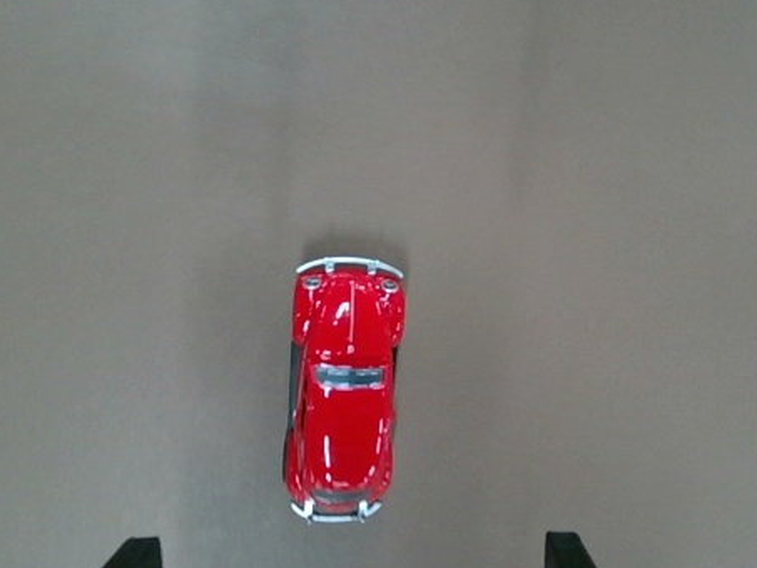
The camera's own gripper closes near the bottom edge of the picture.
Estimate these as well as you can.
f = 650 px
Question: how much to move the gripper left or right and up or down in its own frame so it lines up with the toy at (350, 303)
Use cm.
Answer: Move 0.8 centimeters to the left and 5.4 centimeters up.

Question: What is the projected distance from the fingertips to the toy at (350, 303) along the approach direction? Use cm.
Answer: 9.2 centimeters or so.

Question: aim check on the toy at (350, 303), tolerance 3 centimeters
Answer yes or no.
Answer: No

